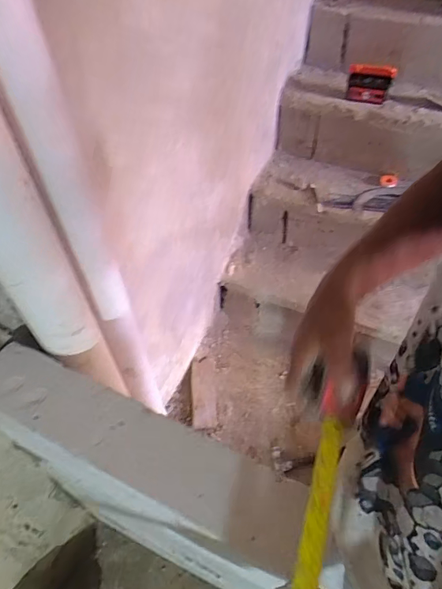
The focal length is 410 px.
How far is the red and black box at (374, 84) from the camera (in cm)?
132.1
